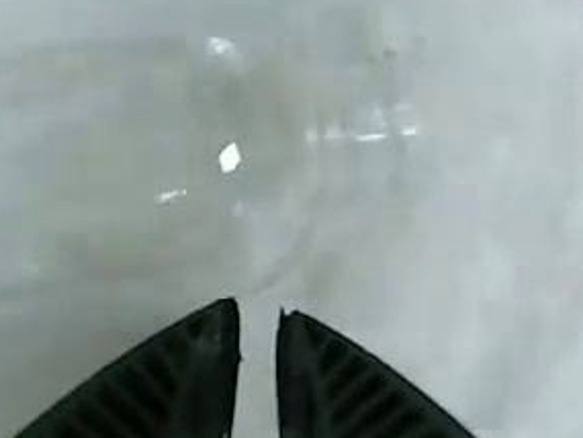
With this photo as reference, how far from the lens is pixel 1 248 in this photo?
162mm

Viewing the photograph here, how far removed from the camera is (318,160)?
165 mm

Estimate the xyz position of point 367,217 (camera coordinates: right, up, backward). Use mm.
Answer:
(13, 0, -164)

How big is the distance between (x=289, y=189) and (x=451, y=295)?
0.112ft

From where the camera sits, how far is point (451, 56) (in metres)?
0.169

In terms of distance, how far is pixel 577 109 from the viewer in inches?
6.60

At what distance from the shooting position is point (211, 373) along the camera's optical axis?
0.408ft

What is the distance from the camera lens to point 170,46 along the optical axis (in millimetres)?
169

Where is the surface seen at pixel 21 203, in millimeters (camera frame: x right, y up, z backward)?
(-47, 3, -163)

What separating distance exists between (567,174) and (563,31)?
2.7cm

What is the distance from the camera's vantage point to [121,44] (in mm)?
169

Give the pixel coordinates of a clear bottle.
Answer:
[1, 213]

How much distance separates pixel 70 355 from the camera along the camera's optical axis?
158mm

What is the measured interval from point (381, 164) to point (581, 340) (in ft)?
0.154
